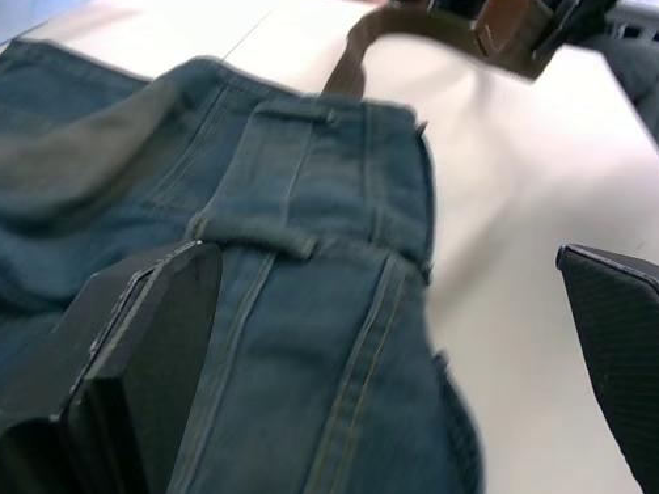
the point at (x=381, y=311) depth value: 0.193m
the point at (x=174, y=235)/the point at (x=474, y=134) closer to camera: the point at (x=174, y=235)
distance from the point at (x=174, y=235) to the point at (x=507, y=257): 0.173m
